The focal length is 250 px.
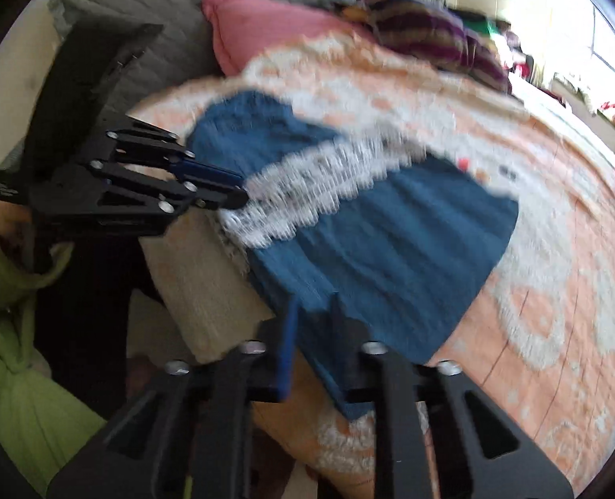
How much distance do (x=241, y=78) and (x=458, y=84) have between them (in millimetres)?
490

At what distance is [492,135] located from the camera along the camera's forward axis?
12.33 inches

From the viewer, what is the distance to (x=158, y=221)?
111 millimetres

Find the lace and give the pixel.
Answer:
(310, 180)

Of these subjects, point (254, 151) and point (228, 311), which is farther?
point (254, 151)

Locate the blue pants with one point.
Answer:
(385, 243)

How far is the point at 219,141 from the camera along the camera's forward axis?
0.21m

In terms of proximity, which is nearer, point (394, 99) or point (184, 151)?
point (184, 151)

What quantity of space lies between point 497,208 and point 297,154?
193mm

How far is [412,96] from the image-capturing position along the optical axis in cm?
39.1

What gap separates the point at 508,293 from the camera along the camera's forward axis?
0.14m

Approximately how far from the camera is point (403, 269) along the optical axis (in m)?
0.14

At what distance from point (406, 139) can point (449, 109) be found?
291 millimetres

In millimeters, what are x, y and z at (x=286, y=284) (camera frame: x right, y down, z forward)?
(-12, 20, 139)

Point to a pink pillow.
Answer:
[270,24]

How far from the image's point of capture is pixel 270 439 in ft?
0.41

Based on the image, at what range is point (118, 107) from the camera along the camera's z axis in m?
0.40

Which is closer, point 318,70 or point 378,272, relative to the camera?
point 378,272

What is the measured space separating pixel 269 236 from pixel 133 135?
135 mm

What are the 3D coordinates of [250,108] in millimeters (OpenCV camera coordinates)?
(-67, -164, 246)
